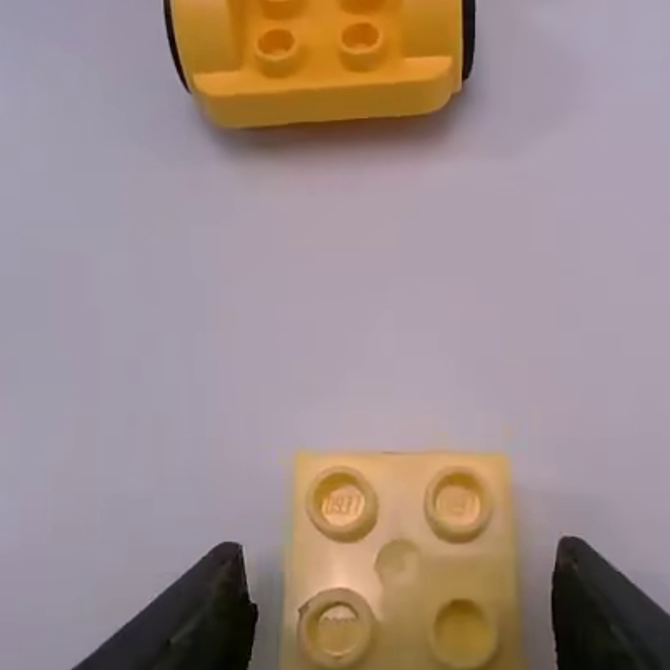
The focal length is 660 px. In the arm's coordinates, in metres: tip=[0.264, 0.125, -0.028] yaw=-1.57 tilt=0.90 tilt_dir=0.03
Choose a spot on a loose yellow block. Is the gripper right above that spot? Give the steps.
Loose yellow block: at (400, 597)
Where the gripper would land: (401, 579)
Offset right in the image ≈ 0.001 m
Offset up in the image ≈ -0.003 m
Image right, in the arm's axes = (cos(yaw), sin(yaw)) = (cos(-1.57), sin(-1.57)) = (0.001, -1.000)
Image up, in the arm's axes = (-sin(yaw), cos(yaw)) = (1.000, 0.001)
Move = offset right × image right + offset up × image up = 0.001 × (0.001, -1.000) + (-0.003) × (1.000, 0.001) = (-0.003, -0.001) m
New position = tip + move = (0.264, 0.125) + (-0.003, -0.001) = (0.261, 0.124) m
Length of the move = √((-0.003)² + (-0.001)²) = 0.003 m
Lined up (within 0.02 m)? 0.003 < 0.02, so yes
